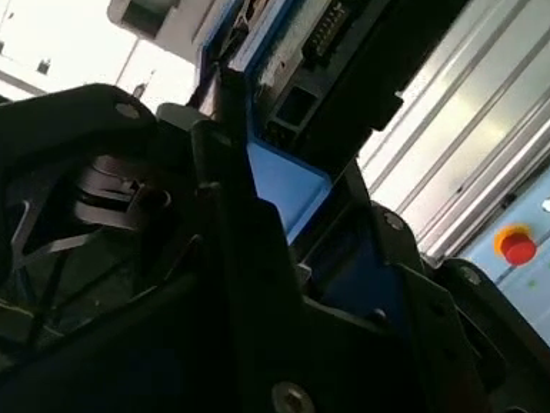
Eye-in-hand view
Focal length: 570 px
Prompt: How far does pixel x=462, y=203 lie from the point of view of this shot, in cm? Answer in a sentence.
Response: From the viewpoint of this photo, pixel x=462, y=203 is 57.6 centimetres away.

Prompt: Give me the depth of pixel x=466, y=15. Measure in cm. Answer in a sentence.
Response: Pixel x=466, y=15 appears at a camera distance of 46.7 centimetres.

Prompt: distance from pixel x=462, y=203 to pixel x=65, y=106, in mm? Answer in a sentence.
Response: The segment joining pixel x=462, y=203 and pixel x=65, y=106 has a length of 529 millimetres.

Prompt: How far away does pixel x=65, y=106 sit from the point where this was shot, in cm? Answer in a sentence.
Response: Pixel x=65, y=106 has a depth from the camera of 9.7 centimetres.

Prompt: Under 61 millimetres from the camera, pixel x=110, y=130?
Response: no

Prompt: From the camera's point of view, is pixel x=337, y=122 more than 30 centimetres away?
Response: no

